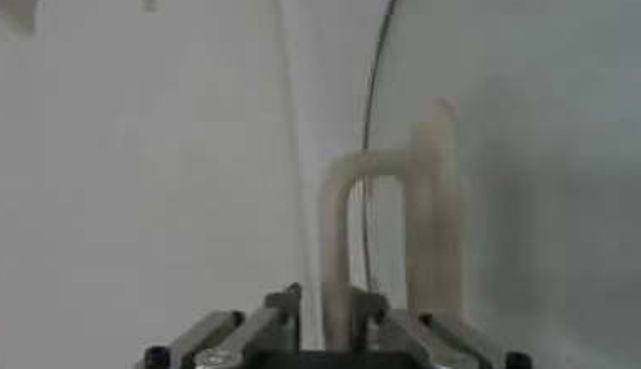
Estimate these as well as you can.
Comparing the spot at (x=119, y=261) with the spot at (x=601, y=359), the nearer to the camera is the spot at (x=601, y=359).
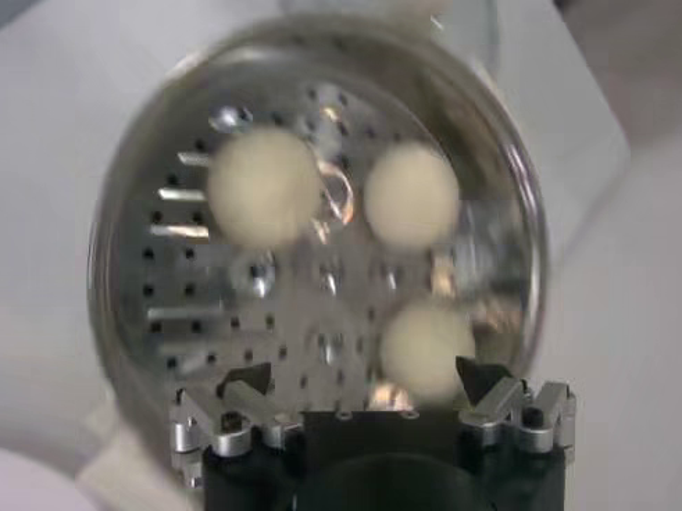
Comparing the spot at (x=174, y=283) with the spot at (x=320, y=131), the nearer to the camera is the spot at (x=174, y=283).
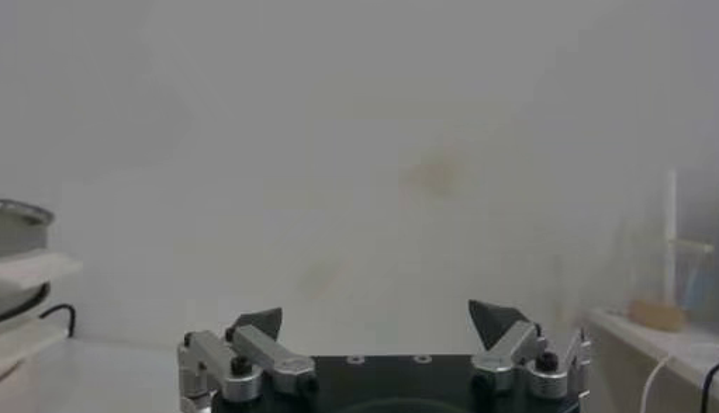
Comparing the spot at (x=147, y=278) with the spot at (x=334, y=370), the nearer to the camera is the spot at (x=334, y=370).
